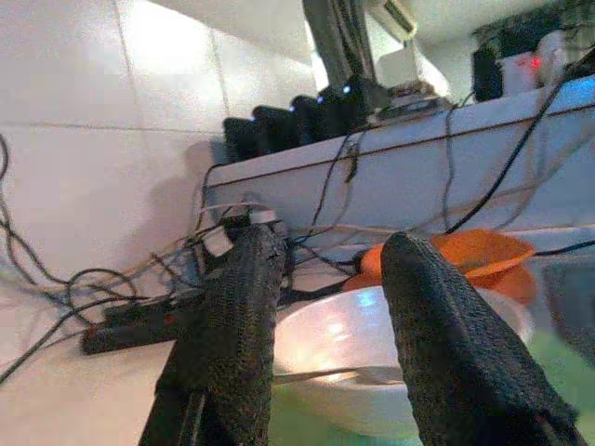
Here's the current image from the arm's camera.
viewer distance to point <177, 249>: 0.800 m
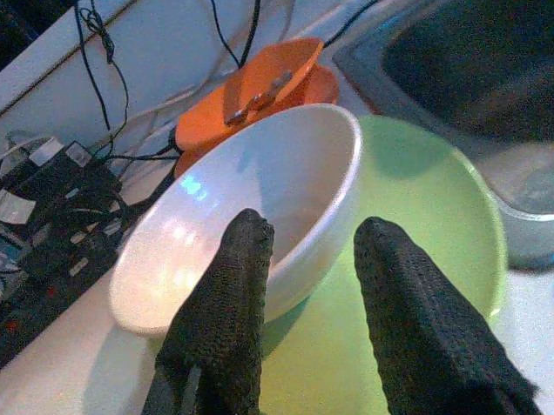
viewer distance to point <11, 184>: 0.544 m
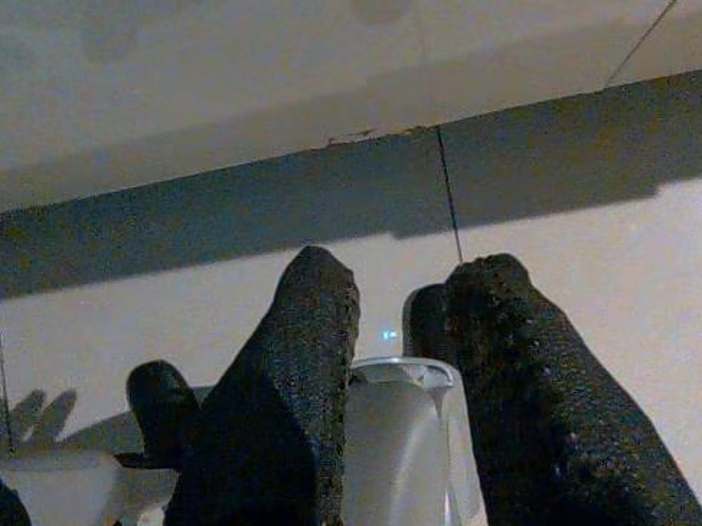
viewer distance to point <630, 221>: 0.590 m
